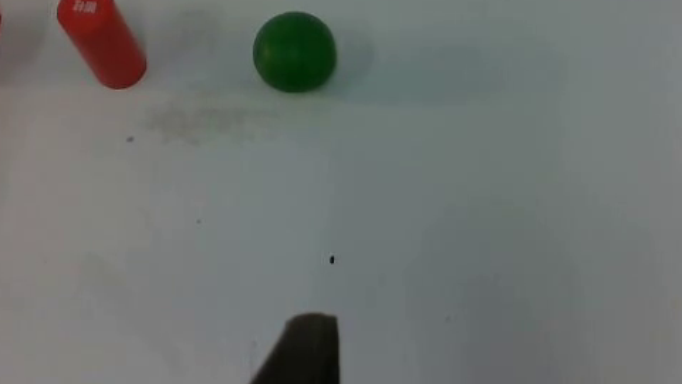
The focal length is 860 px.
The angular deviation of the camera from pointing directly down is 25 deg.
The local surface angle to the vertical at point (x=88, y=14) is 81 deg.
